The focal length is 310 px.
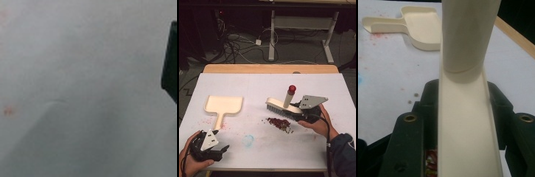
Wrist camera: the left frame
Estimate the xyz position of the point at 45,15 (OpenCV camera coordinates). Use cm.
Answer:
(-2.0, -3.4, 14.4)

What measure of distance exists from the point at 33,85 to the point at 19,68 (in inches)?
0.43

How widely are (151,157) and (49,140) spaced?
3.9 cm

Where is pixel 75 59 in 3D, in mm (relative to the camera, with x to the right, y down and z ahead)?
(-6, -12, 136)

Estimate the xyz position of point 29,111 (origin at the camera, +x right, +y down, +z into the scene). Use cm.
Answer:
(-2.5, 1.0, 13.0)

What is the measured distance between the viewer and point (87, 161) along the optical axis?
4.80 inches

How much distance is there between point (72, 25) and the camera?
14.1 cm

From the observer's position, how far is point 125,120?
0.126m

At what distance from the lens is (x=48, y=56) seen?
5.38 inches

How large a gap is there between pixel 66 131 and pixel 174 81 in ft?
0.151

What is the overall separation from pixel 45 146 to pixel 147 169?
3.9 cm

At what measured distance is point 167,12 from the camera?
0.456 ft

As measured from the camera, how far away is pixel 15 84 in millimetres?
134

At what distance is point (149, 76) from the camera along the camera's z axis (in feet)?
0.428

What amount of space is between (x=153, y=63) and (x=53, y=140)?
51 mm

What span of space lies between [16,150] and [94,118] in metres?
0.034

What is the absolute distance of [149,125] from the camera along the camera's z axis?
0.409 ft

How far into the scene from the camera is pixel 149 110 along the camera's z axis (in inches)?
4.98
